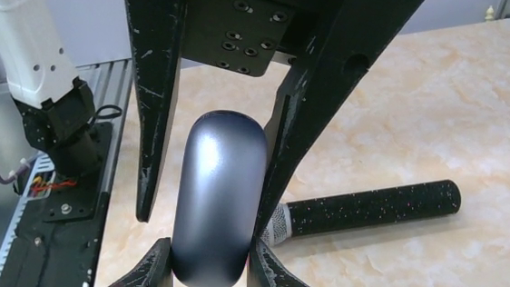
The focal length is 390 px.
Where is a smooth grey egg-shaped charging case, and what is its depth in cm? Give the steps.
Location: (224, 156)
Edges: (179, 194), (257, 207)
Size in the image = √((257 − 179)² + (207 − 194)²) = 79 px
Physical size ≈ 2.5 cm
Depth = focal length × physical size ÷ size in the image = 390 × 2.5 ÷ 79 = 12.3 cm
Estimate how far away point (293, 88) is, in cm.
13.7
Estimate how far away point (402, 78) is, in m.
0.621
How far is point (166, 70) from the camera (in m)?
0.128
